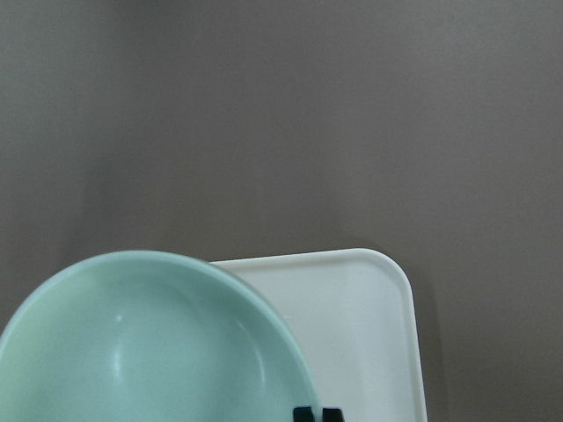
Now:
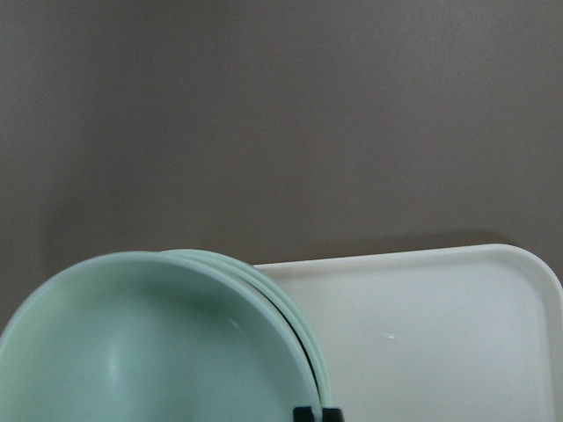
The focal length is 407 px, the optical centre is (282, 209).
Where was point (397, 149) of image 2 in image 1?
[293, 176]
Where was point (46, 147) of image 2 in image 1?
[42, 173]
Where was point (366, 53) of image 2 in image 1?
[270, 102]
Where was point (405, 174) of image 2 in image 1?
[299, 195]
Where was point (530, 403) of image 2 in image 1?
[391, 372]
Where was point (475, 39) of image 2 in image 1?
[350, 90]
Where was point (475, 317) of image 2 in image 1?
[350, 305]
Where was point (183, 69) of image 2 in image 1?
[139, 115]
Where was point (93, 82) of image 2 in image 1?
[75, 125]
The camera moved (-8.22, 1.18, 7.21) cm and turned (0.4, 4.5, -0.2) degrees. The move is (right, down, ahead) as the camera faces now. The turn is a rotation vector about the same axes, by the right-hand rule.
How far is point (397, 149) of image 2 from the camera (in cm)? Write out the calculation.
In image 1: (293, 176)
Lens distortion: small
With the camera's turn undone = (293, 176) rotated by (-0.4, -4.5, 0.2) degrees = (261, 179)
Parallax in x = 261 − 397 = -136 px
Pixels from centre = 261 − 282 = -21 px
Depth = (focal length × move right − pixels from centre × move ahead) / parallax = (407 × (-8.22) − (-21) × 7.21) / (-136) = (-3345.54 − (-151.41)) / (-136) = -3194.13 / (-136) = 23.5 cm
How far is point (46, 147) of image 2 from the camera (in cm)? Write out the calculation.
In image 1: (42, 173)
Lens distortion: small
With the camera's turn undone = (42, 173) rotated by (-0.4, -4.5, 0.2) degrees = (-3, 173)
Parallax in x = -3 − 46 = -49 px
Pixels from centre = -3 − 282 = -285 px
Depth = (focal length × move right − pixels from centre × move ahead) / parallax = (407 × (-8.22) − (-285) × 7.21) / (-49) = (-3345.54 − (-2054.85)) / (-49) = -1290.69 / (-49) = 26.3 cm
